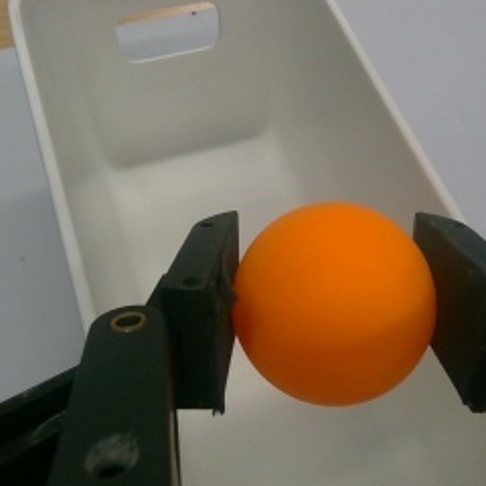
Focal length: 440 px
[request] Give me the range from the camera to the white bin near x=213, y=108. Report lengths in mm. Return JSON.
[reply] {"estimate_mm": 211}
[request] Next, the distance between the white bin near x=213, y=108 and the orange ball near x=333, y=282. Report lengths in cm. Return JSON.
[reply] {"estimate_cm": 15.5}
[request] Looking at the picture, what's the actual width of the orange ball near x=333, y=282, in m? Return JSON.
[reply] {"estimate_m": 0.039}
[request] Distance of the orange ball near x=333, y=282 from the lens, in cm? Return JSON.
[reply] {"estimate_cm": 8.0}
